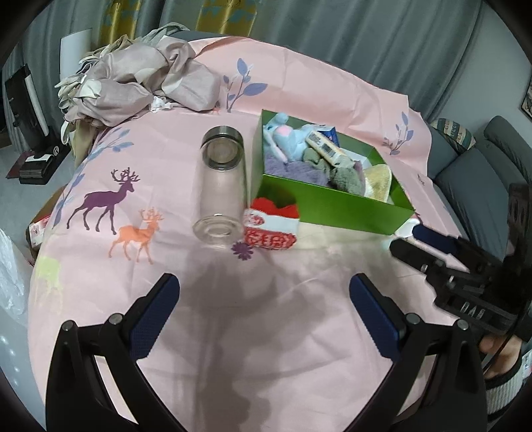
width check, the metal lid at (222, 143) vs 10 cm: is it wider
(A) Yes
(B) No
B
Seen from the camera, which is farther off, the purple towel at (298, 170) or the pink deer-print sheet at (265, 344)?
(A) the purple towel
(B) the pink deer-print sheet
A
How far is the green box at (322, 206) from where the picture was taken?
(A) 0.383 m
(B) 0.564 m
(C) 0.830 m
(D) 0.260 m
D
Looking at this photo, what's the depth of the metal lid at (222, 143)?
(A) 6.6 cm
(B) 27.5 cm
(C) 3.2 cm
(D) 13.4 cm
B
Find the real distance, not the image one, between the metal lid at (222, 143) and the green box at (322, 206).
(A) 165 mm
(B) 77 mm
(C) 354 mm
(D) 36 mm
A
